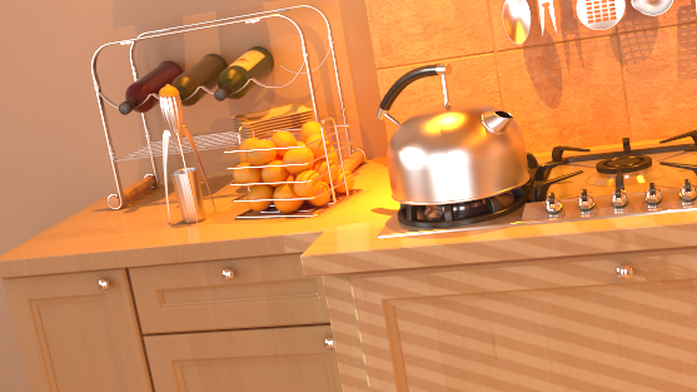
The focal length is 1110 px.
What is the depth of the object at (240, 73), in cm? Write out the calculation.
Opposite edges: (214, 97), (270, 53)
Real span ≈ 16.1 cm
Apparent span = sqrt((270 - 214)^2 + (97 - 53)^2) = 71 px
Depth = focal length * real span / apparent span = 1110 * 16.1 / 71 = 251.7 cm
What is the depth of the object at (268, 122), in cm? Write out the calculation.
Opposite edges: (234, 120), (312, 115)
Real span ≈ 17.6 cm
Apparent span = sqrt((312 - 234)^2 + (120 - 115)^2) = 78 px
Depth = focal length * real span / apparent span = 1110 * 17.6 / 78 = 250.5 cm
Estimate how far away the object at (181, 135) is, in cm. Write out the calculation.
Opposite edges: (171, 84), (189, 223)
Real span ≈ 28.8 cm
Apparent span = sqrt((189 - 171)^2 + (223 - 84)^2) = 140 px
Depth = focal length * real span / apparent span = 1110 * 28.8 / 140 = 228.3 cm
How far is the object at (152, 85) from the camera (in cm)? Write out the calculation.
Opposite edges: (121, 113), (177, 62)
Real span ≈ 17.5 cm
Apparent span = sqrt((177 - 121)^2 + (113 - 62)^2) = 76 px
Depth = focal length * real span / apparent span = 1110 * 17.5 / 76 = 255.6 cm
